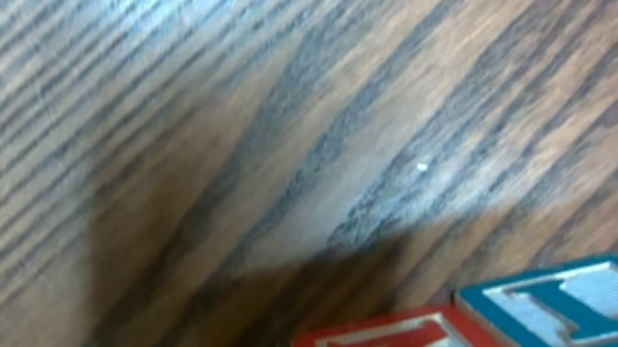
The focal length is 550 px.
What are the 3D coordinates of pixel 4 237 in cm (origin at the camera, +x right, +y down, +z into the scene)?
(-5.1, 1.1, 8.6)

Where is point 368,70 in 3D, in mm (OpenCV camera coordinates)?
(9, -17, 93)

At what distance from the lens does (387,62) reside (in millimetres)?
94

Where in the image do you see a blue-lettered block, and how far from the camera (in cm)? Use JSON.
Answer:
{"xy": [598, 308], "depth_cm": 8.8}

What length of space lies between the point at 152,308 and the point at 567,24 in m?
0.084

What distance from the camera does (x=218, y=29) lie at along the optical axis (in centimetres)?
8.8

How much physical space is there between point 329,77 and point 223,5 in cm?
2.0

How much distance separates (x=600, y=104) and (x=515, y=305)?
0.037 m

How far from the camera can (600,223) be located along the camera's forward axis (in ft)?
0.345

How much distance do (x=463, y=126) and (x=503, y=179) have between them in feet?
0.039

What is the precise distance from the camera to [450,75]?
0.096m

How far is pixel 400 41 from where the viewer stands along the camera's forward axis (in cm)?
9.4

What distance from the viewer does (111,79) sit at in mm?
86

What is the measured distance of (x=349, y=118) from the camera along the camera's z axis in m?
0.094

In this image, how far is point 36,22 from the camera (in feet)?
0.270
